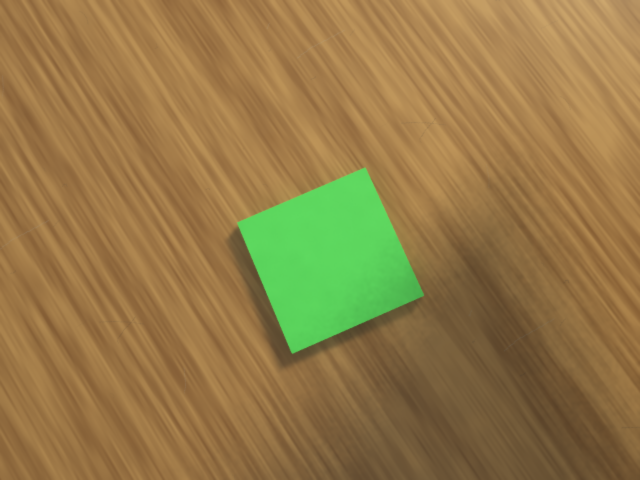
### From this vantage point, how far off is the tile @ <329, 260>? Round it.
10 in, roughly.

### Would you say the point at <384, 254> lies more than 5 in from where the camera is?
Yes

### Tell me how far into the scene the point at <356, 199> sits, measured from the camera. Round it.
10 in or so.

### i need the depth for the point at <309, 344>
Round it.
The camera is 10 in from the point at <309, 344>.

